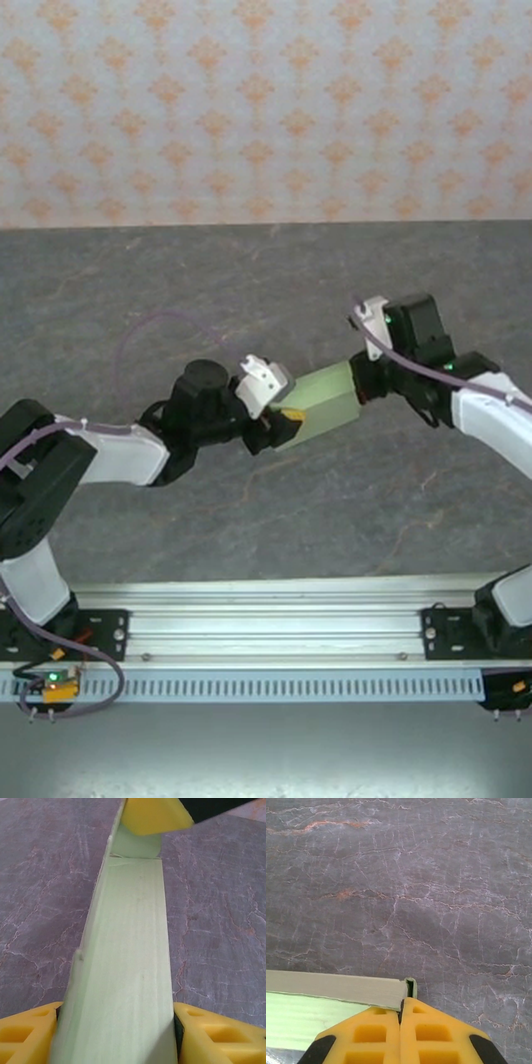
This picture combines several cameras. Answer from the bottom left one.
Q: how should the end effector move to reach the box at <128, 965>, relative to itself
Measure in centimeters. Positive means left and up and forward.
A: [-0.4, 2.1, 0.5]
